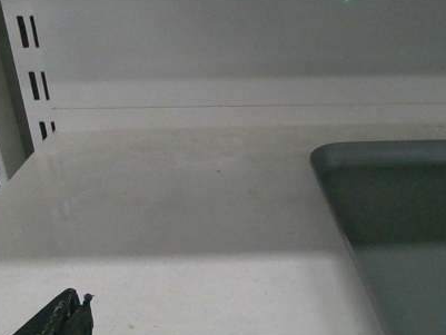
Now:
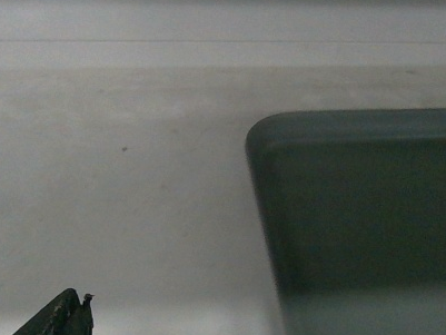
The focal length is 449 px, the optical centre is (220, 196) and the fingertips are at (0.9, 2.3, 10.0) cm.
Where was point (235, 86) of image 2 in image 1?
[297, 136]
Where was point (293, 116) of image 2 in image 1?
[344, 145]
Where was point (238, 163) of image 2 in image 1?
[304, 178]
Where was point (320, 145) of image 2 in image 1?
[367, 165]
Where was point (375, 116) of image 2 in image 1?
[408, 144]
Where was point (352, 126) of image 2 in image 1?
[390, 152]
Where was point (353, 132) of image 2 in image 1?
[391, 157]
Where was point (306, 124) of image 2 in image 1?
[355, 149]
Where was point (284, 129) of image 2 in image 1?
[338, 154]
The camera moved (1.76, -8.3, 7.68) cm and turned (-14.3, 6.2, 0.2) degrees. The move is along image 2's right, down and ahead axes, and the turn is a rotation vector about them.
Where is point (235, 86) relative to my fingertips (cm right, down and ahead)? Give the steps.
Match in image 1: (297, 136)
Lens distortion: small
Corrected for the turn = (297, 136) rotated by (14.3, -6.2, -0.2) degrees = (251, 17)
Parallax in y = 17 - 86 = -69 px
Pixels from centre = 17 - 196 = -179 px
Depth = (focal length · move down - pixels from centre · move ahead) / parallax = (449 · (-8.3) - (-179) · 7.68) / (-69) = (-3726.7 - (-1374.72)) / (-69) = -2351.98 / (-69) = 34.1 cm
Right of the camera = (x - centre x) · depth / focal length = (235 - 220) · 34.1 / 449 = 1.1 cm
Down from the camera = (y - centre y) · depth / focal length = (86 - 196) · 34.1 / 449 = -8.4 cm
From the fingertips = (right, down, depth) - fingertips = (1.1, -8.4, 34.1) - (0.9, 2.3, 10.0) = (0.2, -10.7, 24.1) cm
Is that point where the fingertips would close? no
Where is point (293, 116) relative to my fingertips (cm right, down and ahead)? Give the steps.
Match in image 1: (344, 145)
Lens distortion: small
Corrected for the turn = (344, 145) rotated by (14.3, -6.2, -0.2) degrees = (298, 28)
Parallax in y = 28 - 116 = -88 px
Pixels from centre = 28 - 196 = -168 px
Depth = (focal length · move down - pixels from centre · move ahead) / parallax = (449 · (-8.3) - (-168) · 7.68) / (-88) = (-3726.7 - (-1290.24)) / (-88) = -2436.46 / (-88) = 27.7 cm
Right of the camera = (x - centre x) · depth / focal length = (293 - 220) · 27.7 / 449 = 4.5 cm
Down from the camera = (y - centre y) · depth / focal length = (116 - 196) · 27.7 / 449 = -4.9 cm
From the fingertips = (right, down, depth) - fingertips = (4.5, -4.9, 27.7) - (0.9, 2.3, 10.0) = (3.6, -7.2, 17.7) cm
Is that point where the fingertips would close? no
